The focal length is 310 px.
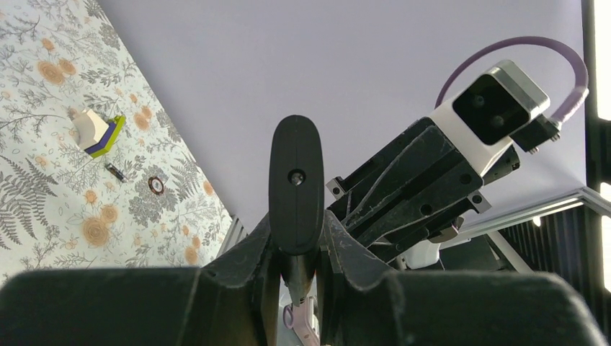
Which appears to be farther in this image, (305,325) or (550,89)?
(305,325)

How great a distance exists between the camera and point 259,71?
0.74m

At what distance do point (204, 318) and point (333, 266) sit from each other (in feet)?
0.14

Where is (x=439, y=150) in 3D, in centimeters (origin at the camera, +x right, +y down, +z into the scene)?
(8.9, -1.8, 20.8)

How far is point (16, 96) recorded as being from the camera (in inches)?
16.73

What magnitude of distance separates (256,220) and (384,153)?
2.404 ft

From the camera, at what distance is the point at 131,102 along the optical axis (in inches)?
25.59

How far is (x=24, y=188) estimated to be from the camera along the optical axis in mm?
391

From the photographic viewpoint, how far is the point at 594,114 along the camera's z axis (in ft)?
7.00

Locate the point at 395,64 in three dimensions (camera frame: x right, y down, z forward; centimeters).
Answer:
(20.7, -26.0, 71.7)

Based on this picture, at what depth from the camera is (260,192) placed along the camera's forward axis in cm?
87.9

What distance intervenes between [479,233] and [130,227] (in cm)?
87.8

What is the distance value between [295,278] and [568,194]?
3.381 ft

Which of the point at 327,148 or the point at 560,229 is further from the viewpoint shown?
the point at 560,229

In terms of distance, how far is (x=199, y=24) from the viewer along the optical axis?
70.1 centimetres

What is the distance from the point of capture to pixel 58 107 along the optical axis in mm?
481

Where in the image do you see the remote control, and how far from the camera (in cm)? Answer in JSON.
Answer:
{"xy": [295, 181], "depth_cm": 8.5}
